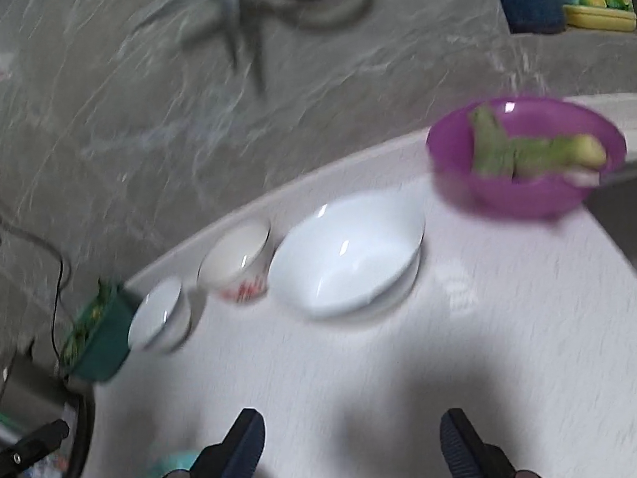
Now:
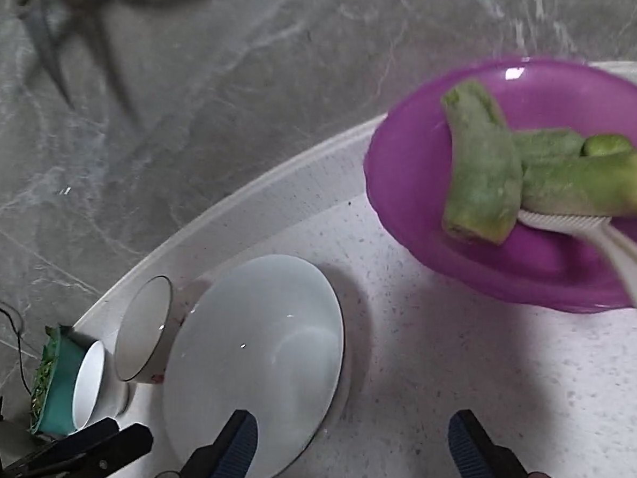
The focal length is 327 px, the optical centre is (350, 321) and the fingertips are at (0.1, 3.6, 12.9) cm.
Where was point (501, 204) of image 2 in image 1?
[502, 166]
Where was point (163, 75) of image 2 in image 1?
[294, 75]
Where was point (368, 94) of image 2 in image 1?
[420, 114]
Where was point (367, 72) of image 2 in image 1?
[422, 99]
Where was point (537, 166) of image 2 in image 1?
[522, 150]
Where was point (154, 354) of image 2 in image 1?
[250, 267]
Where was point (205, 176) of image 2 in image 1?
[302, 152]
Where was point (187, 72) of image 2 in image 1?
[310, 77]
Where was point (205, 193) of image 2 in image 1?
[298, 165]
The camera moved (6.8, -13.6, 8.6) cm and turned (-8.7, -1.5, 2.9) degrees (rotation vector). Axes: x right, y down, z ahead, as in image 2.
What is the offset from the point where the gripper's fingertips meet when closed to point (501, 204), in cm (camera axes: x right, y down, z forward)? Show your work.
Same point in image 1: (502, 166)
Lens distortion: too large to triangulate
Depth ~ 15.6 cm
Right of the camera ~ 8.2 cm
Down from the camera ~ -6.4 cm
From the fingertips = (right, down, depth) - fingertips = (8.2, -6.4, 15.6) - (0.1, 3.6, 12.9) = (8.1, -10.0, 2.7) cm
Between the fingers? no
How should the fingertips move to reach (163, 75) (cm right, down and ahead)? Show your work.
Same point in image 1: (294, 75)
Lens distortion: too large to triangulate
Depth ~ 16.3 cm
Right of the camera ~ -14.2 cm
Down from the camera ~ -18.6 cm
From the fingertips = (right, down, depth) - fingertips = (-14.2, -18.6, 16.3) - (0.1, 3.6, 12.9) = (-14.3, -22.2, 3.4) cm
Between the fingers? no
